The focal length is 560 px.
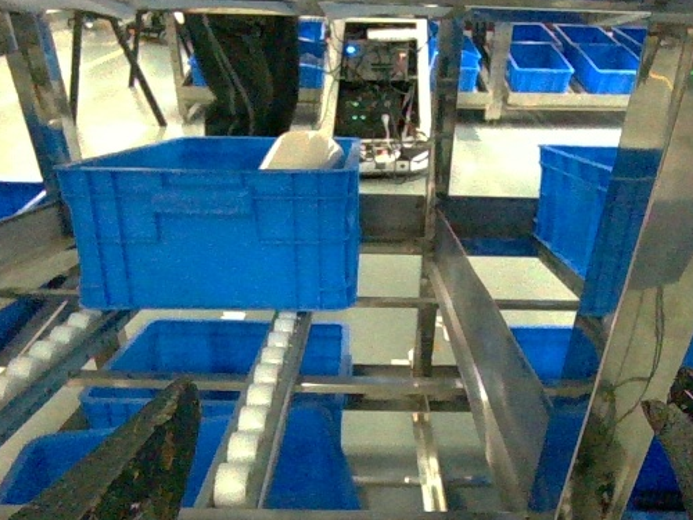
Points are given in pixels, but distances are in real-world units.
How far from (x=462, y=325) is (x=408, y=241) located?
35.1 centimetres

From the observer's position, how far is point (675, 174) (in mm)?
201

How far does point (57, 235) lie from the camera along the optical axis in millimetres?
1004

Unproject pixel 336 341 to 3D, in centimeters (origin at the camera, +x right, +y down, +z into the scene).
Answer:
(-1.8, 16.4, 112.0)

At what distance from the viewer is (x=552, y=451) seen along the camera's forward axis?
0.30m

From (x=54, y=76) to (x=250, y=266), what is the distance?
1.869 feet

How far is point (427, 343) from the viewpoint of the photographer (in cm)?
116.4

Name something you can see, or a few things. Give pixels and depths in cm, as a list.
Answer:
- deep blue crate (205,225): 61.4 cm

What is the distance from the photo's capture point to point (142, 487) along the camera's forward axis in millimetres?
80

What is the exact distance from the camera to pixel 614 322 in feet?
0.77

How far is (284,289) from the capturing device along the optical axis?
2.094ft

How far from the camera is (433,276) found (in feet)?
2.99

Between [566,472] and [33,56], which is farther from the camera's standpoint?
[33,56]

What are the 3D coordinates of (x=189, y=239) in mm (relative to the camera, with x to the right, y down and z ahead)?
(-169, -22, 621)

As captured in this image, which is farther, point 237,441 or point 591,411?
point 237,441

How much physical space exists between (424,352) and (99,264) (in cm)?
72.2

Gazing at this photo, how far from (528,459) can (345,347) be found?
719mm

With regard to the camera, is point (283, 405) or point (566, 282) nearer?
point (283, 405)
